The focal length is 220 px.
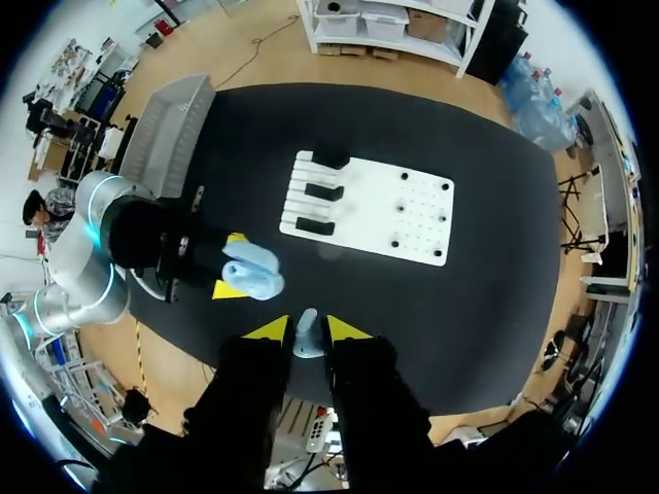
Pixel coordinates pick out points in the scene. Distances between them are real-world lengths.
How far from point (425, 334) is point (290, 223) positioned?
0.318 meters

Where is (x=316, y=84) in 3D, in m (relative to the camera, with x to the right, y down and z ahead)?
(0.001, -0.347, 0.397)

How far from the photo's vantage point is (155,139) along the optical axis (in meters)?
0.470

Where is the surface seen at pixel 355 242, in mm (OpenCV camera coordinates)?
(66, 4, 357)

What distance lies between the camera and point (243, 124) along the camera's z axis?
41.7 cm

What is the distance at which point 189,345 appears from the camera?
412 millimetres

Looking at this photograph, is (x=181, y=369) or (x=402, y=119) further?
(x=181, y=369)

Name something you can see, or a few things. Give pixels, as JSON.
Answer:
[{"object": "small pale earbud", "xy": [305, 336]}]

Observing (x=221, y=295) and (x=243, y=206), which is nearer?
(x=221, y=295)

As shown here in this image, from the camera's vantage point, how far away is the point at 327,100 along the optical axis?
0.389 meters

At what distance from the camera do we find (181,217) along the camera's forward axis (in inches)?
7.64

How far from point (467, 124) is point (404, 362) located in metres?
0.506

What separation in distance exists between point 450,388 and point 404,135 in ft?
1.719

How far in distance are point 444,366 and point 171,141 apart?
84.5 cm

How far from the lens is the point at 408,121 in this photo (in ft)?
1.175

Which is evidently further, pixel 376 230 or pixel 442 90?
pixel 442 90

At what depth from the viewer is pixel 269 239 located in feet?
1.278

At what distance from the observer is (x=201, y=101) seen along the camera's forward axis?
39.8cm
